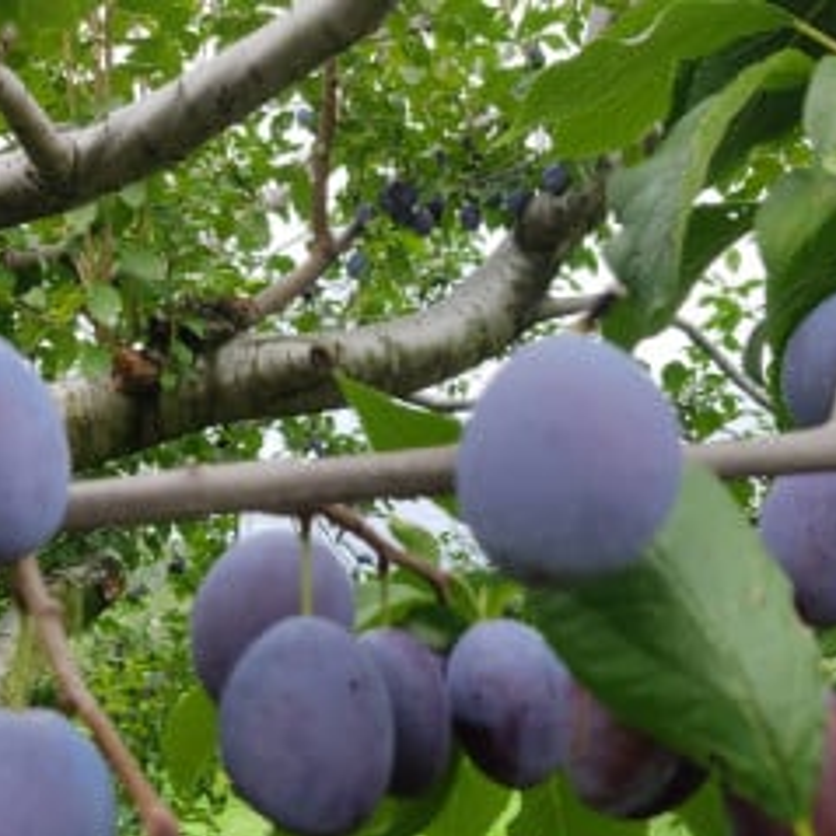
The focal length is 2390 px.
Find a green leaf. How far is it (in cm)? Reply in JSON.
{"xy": [704, 648], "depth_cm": 44.9}
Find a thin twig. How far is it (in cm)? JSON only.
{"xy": [99, 718], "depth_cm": 46.2}
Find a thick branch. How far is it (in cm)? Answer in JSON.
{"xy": [438, 477], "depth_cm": 46.4}
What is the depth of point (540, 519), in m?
0.434
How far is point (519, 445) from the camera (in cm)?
43.5
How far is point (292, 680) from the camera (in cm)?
50.8
